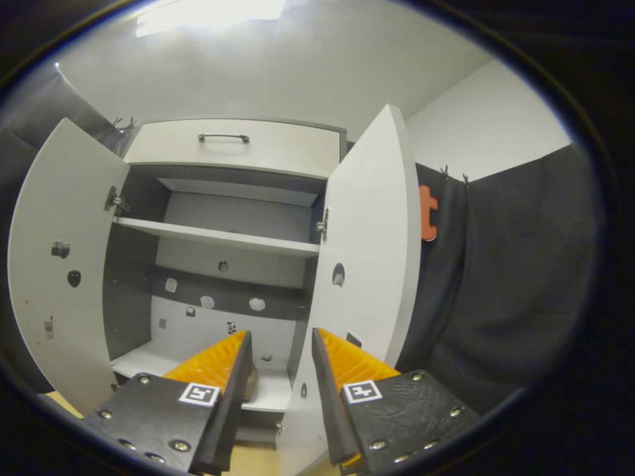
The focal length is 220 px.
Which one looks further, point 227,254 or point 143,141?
point 227,254

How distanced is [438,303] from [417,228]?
31.64 inches

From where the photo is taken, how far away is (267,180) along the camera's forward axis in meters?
0.418

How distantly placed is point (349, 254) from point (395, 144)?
0.142 m

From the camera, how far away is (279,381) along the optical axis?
48.6 cm

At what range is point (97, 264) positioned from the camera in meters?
0.249

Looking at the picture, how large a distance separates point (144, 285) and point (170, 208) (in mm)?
299

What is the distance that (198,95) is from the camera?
4.176ft

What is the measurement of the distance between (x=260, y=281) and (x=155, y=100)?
2156 millimetres

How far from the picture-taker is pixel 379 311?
153 mm

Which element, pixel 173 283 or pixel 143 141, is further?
pixel 173 283

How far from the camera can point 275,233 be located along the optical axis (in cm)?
62.9

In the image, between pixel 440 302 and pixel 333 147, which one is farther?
pixel 440 302

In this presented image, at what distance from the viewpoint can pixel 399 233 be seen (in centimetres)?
15.2

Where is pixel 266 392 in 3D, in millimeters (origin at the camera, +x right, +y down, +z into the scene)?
(-112, 469, 414)

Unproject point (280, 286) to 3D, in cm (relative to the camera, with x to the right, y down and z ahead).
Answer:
(-11.0, 16.7, 61.6)

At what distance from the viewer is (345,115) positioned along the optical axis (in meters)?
1.868
